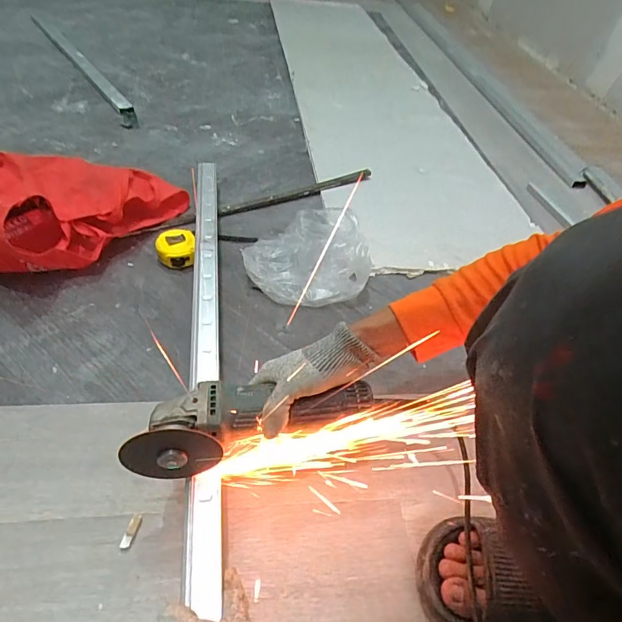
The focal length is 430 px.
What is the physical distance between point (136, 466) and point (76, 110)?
1.17 meters

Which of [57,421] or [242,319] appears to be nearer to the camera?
[57,421]

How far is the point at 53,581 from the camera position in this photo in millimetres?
455

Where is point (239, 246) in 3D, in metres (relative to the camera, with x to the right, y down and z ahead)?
(-0.143, -0.130, 0.861)

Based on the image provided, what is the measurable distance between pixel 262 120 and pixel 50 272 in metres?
0.82

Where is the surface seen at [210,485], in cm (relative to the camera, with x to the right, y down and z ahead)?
(-11.1, 19.3, 47.4)

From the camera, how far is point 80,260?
2.438ft

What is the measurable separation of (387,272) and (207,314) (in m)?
0.38

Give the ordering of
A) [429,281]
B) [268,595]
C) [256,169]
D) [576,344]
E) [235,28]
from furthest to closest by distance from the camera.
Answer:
[235,28] → [256,169] → [429,281] → [268,595] → [576,344]

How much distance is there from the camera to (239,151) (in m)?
1.15

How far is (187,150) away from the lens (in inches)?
43.88

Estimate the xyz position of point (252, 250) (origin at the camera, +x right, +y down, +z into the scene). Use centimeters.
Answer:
(-10.9, -11.1, 79.3)

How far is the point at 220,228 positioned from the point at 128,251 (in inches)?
7.48

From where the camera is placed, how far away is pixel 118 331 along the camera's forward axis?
2.251 feet

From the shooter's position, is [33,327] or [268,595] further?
[33,327]

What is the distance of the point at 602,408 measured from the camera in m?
0.16

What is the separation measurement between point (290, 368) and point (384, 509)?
22.8 cm

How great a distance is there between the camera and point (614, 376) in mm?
153

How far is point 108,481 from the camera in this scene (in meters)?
0.53

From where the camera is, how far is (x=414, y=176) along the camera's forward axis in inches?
43.54

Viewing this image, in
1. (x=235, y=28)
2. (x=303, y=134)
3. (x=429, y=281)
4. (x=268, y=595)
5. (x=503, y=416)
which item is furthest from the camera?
(x=235, y=28)

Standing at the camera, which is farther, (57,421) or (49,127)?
(49,127)

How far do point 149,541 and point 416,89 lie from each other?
1.59m
